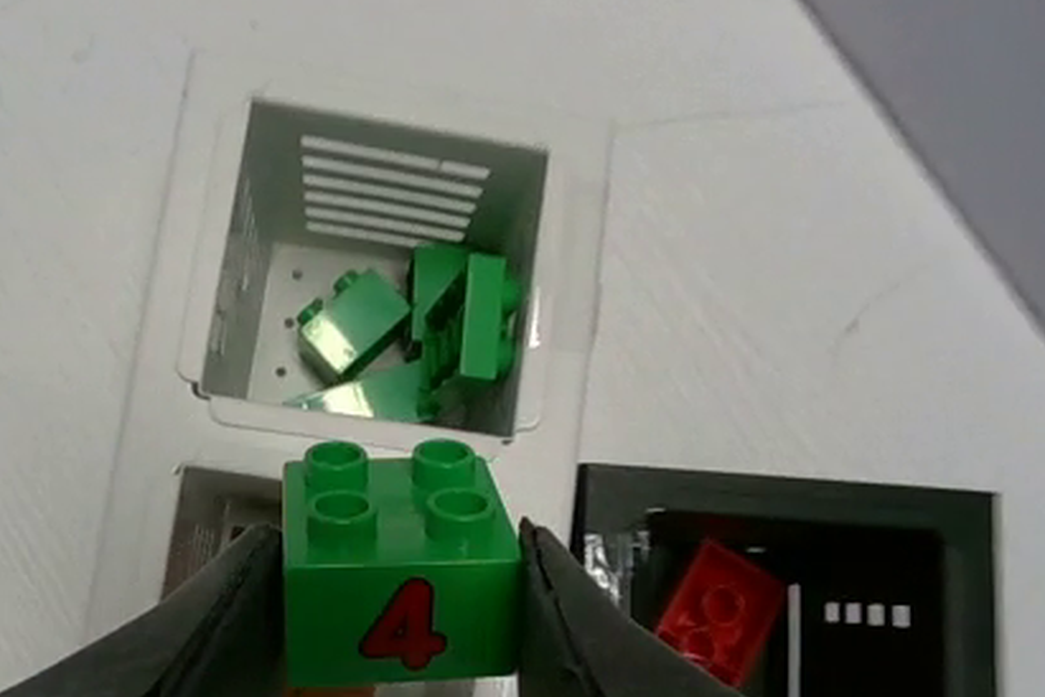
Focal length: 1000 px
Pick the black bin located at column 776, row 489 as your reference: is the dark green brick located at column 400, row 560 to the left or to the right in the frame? left
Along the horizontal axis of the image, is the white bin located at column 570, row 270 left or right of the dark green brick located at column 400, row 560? right
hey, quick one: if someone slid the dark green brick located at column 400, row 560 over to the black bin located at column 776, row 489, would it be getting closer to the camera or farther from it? farther
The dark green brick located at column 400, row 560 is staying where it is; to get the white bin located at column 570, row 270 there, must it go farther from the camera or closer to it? closer
